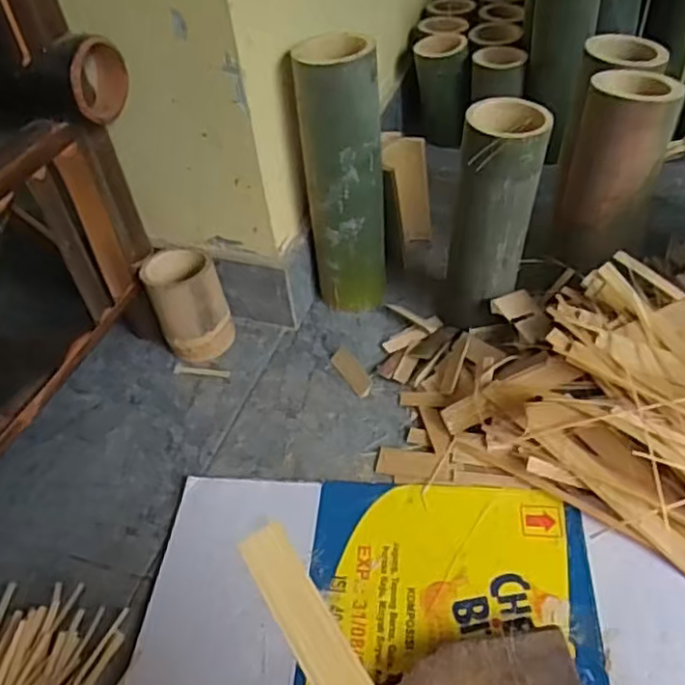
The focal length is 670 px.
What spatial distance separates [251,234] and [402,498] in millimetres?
360

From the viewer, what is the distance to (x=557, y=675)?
1.713 feet

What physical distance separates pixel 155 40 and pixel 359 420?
0.451m

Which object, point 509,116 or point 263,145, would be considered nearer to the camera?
point 509,116

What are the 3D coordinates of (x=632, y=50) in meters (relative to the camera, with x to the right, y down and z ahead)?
(0.328, -0.330, 0.759)

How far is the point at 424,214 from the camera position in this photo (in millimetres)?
970

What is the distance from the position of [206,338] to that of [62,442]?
0.205 m

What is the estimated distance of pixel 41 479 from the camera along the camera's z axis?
74.2 cm

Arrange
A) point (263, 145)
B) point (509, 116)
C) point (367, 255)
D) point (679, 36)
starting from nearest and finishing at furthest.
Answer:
point (509, 116), point (263, 145), point (367, 255), point (679, 36)

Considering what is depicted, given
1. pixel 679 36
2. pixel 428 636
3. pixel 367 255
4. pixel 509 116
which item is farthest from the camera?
pixel 679 36

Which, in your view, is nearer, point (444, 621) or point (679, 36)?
point (444, 621)

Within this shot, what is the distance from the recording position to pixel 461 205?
73.7 centimetres

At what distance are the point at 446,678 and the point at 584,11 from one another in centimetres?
90.2

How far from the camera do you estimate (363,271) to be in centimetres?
87.4

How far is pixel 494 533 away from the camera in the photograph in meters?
0.643

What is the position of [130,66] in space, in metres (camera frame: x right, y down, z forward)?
(-0.218, -0.285, 0.692)

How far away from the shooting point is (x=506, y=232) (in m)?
0.731

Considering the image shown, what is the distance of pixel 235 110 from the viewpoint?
0.697 m

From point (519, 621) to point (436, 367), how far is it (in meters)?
0.301

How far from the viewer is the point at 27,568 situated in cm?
65.8

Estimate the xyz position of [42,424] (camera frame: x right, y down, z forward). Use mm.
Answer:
(-355, 97, 796)

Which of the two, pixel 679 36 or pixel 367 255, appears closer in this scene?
pixel 367 255

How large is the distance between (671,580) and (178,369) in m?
0.588
